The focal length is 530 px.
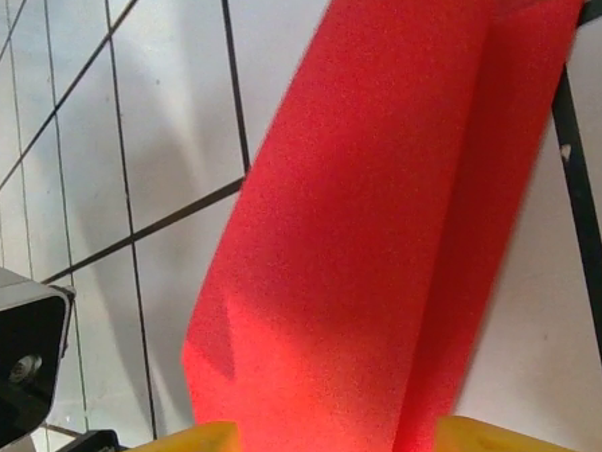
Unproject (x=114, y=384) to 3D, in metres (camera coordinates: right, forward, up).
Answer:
(-0.095, 0.272, -0.081)

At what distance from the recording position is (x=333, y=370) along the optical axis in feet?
0.32

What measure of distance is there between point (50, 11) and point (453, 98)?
32.8 cm

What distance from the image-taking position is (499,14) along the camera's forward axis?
0.328 feet

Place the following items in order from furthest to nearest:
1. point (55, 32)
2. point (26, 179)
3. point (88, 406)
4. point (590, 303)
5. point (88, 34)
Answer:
point (26, 179) > point (55, 32) > point (88, 406) > point (88, 34) > point (590, 303)

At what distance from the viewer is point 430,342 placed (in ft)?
0.34

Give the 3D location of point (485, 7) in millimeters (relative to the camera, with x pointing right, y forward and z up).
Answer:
(32, 92, 38)

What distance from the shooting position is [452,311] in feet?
0.34

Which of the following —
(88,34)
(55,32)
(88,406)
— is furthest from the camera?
(55,32)

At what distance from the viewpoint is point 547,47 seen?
93 mm

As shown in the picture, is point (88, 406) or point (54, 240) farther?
point (54, 240)

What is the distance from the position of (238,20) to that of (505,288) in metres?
0.12

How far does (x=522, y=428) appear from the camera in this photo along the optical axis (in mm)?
99

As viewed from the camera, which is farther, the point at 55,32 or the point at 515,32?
the point at 55,32

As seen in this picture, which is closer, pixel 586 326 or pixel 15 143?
pixel 586 326

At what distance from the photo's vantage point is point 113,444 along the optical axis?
0.20 m

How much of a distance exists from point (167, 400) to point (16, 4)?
33.9cm

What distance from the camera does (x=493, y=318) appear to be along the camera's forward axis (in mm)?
103

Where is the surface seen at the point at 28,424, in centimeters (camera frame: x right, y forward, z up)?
(-7.8, 15.2, -5.7)

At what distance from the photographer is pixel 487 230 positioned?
99 millimetres

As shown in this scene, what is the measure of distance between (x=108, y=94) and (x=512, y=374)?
234 mm

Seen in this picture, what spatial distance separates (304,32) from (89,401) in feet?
0.82

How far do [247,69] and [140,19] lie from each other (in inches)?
3.58
